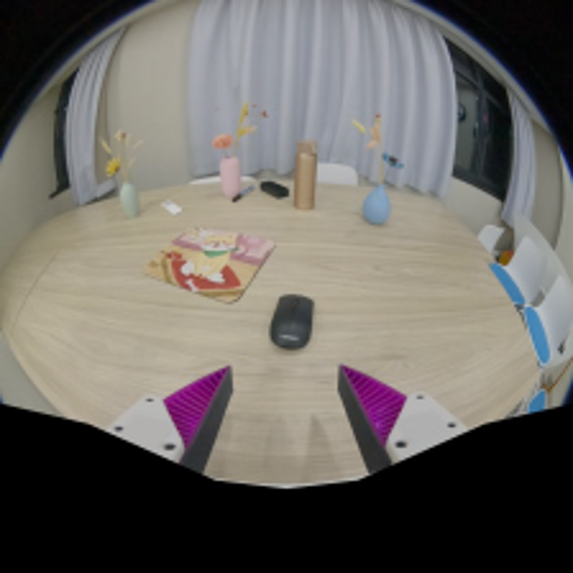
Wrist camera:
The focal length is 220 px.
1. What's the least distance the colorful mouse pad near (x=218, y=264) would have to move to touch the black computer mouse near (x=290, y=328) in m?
0.077
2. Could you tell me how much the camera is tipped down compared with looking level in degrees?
44
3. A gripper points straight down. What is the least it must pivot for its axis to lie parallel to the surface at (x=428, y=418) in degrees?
48
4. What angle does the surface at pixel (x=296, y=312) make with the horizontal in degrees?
9
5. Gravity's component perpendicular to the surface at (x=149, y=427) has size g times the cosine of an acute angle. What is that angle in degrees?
40
